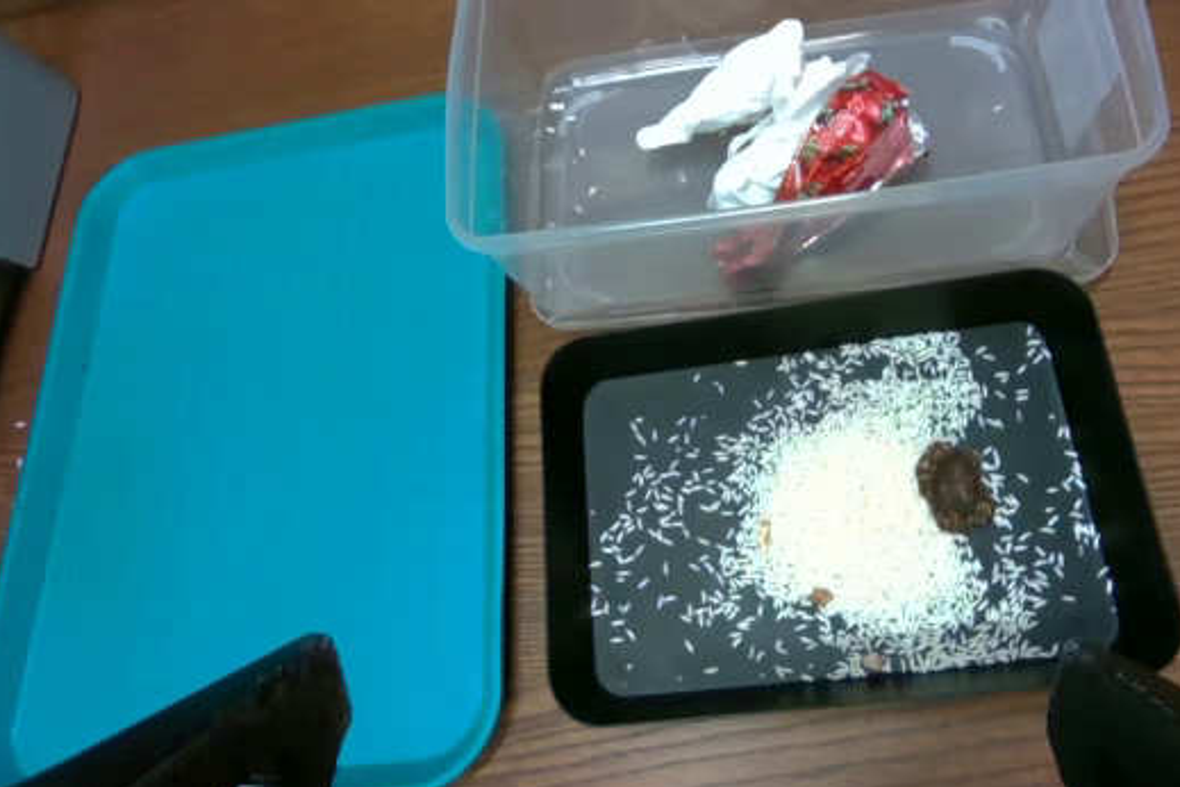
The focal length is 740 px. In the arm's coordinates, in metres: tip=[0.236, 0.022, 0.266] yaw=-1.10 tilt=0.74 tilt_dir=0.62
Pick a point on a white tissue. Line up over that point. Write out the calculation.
White tissue: pixel (753, 78)
Spot straight below the gripper: (774, 650)
Gap right in the picture ~ -0.004 m
Gap up in the picture ~ 0.306 m
Picture right, in the arm's axes = (cos(yaw), sin(yaw)) = (cos(-1.10), sin(-1.10)) = (0.454, -0.891)
Picture up, in the arm's axes = (-sin(yaw), cos(yaw)) = (0.891, 0.454)
Move = gap right * picture right + gap up * picture up = -0.004 * (0.454, -0.891) + 0.306 * (0.891, 0.454) = (0.271, 0.142) m
Goal = tip + move = (0.236, 0.022) + (0.271, 0.142) = (0.507, 0.164) m
Distance to move = sqrt(0.271**2 + 0.142**2) = 0.306 m
Already lined up (within 0.02 m)? 0.306 >= 0.02, so no
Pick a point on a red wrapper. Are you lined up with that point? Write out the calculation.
Red wrapper: pixel (865, 146)
Spot straight below the gripper: (774, 650)
Gap right in the picture ~ 0.054 m
Gap up in the picture ~ 0.249 m
Picture right, in the arm's axes = (cos(yaw), sin(yaw)) = (cos(-1.10), sin(-1.10)) = (0.454, -0.891)
Picture up, in the arm's axes = (-sin(yaw), cos(yaw)) = (0.891, 0.454)
Move = gap right * picture right + gap up * picture up = 0.054 * (0.454, -0.891) + 0.249 * (0.891, 0.454) = (0.246, 0.065) m
Goal = tip + move = (0.236, 0.022) + (0.246, 0.065) = (0.482, 0.087) m
Distance to move = sqrt(0.246**2 + 0.065**2) = 0.254 m
Lined up (within 0.02 m)? 0.254 >= 0.02, so no
